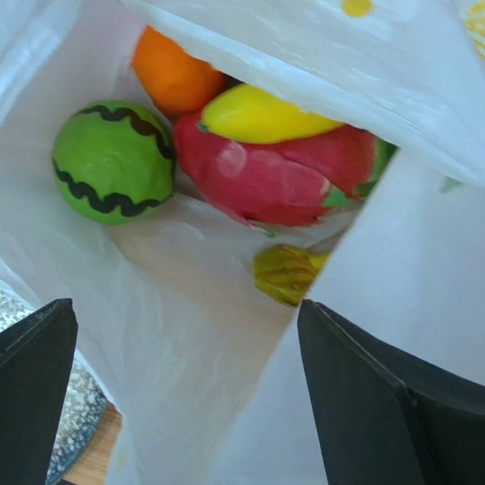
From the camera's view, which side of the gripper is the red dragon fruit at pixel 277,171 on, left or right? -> right
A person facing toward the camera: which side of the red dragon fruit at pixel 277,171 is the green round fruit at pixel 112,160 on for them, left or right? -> right
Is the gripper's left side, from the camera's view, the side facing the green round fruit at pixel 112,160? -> yes
